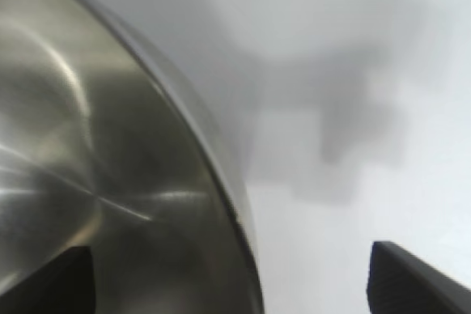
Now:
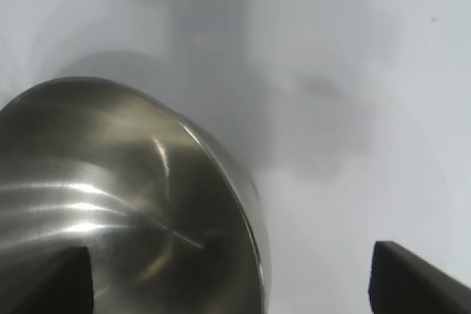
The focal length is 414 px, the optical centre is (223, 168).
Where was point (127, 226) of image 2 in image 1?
[29, 190]
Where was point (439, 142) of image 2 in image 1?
out of view
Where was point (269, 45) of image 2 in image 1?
out of view
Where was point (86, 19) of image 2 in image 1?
out of view
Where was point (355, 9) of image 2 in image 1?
out of view
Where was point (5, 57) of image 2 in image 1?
out of view
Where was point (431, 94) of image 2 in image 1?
out of view
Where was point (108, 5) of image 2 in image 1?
out of view
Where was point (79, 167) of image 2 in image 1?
out of view
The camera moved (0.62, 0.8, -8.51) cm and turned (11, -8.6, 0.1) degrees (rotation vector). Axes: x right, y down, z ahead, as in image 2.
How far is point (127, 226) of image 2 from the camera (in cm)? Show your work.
Match in image 1: (29, 190)
Lens distortion: small
With the camera's turn undone = (29, 190) rotated by (-11, 8.6, -0.1) degrees = (96, 268)
Parallax in y = 268 - 226 = 42 px
Pixels from centre = 268 - 168 = 100 px
Depth = (focal length * move down - pixels from centre * move ahead) / parallax = (414 * 0.8 - 100 * (-8.51)) / 42 = (331.2 - (-851)) / 42 = 1182.2 / 42 = 28.1 cm
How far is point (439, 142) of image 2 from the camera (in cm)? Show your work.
Match in image 1: out of view, so can't triangulate
Estimated depth: about 22.5 cm
